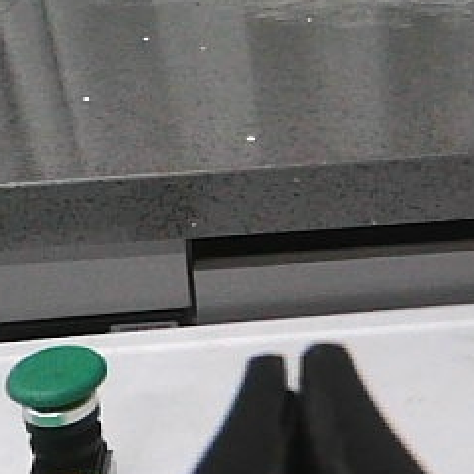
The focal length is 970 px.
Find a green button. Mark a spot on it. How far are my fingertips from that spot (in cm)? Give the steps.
Where the fingertips would meet: at (312, 423), depth ~ 11.7 cm
Green button: at (54, 378), depth ~ 38.0 cm
Forward = object depth - fingertip depth = 38.0 - 11.7 = 26.3 cm
Right of the fingertips ~ -9.4 cm
Down from the fingertips ~ 5.4 cm
Total distance = sqrt(forward**2 + right**2 + down**2) = sqrt(26.3**2 + (-9.4)**2 + 5.4**2) = 28.4 cm
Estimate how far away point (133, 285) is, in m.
0.564
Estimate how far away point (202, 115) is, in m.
0.628
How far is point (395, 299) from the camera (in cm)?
57.5
